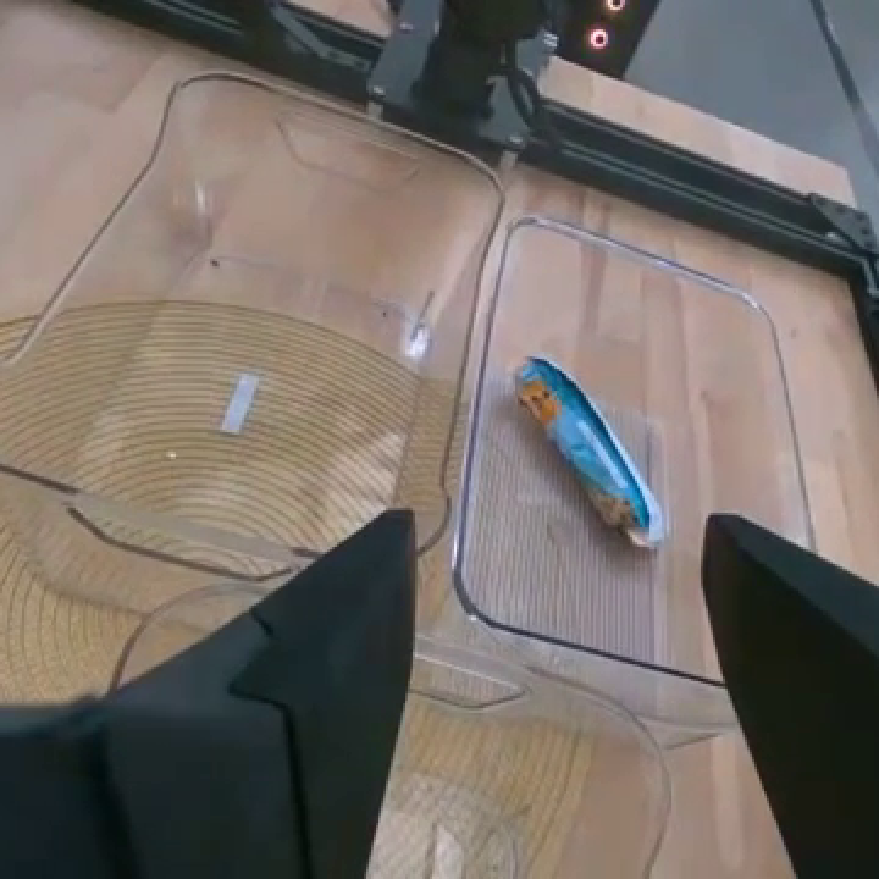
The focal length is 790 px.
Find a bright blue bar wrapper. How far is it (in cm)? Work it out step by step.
Location: (550, 394)
Edges: (527, 360), (656, 545)
Apparent size = √((656 − 527)² + (545 − 360)²) = 226 px
Actual size ≈ 12.5 cm
Distance from the camera = focal length × actual size / apparent size = 790 × 12.5 / 226 = 43.7 cm
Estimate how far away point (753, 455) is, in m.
0.505
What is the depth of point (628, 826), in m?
0.342
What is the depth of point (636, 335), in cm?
54.0
